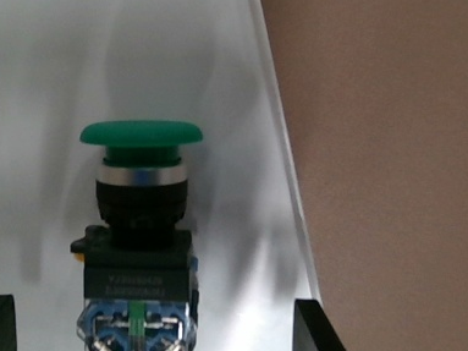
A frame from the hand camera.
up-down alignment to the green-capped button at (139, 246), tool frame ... Up 1.0 inches.
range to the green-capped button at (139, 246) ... 6.0 inches.
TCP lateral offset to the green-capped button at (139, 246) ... Left 0.2 inches.
